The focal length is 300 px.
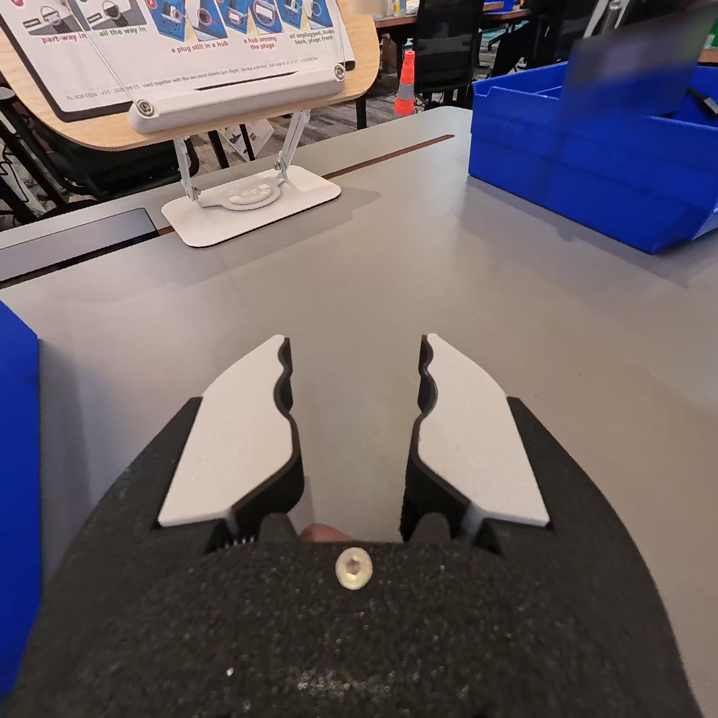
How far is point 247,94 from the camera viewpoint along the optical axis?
274 millimetres

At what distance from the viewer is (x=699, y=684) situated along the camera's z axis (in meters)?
0.120

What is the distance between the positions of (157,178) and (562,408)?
187.2 cm

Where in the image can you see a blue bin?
(583, 171)

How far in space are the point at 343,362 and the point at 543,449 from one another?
0.567ft

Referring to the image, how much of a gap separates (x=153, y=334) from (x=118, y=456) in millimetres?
116

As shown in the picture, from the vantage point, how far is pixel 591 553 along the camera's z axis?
5.5 centimetres

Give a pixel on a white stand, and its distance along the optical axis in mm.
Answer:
(252, 205), 409 mm

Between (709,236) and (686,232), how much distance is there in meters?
0.087

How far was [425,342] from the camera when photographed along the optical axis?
11.8cm

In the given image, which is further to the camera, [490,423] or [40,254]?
[40,254]

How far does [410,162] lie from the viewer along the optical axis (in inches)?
19.48

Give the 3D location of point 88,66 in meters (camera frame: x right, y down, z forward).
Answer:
(-0.215, -0.231, 0.238)

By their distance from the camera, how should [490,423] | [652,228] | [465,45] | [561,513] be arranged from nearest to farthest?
[561,513] < [490,423] < [652,228] < [465,45]

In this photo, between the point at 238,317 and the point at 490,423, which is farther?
the point at 238,317

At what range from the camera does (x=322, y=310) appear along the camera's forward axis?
0.278 meters

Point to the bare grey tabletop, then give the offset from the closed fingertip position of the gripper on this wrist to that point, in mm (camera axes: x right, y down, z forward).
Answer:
(389, 280), offset (31, -69, 156)

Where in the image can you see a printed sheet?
[202,50]

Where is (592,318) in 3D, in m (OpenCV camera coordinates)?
(0.193, -0.034, 0.248)

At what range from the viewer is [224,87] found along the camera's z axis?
267 millimetres

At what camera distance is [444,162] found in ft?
1.591
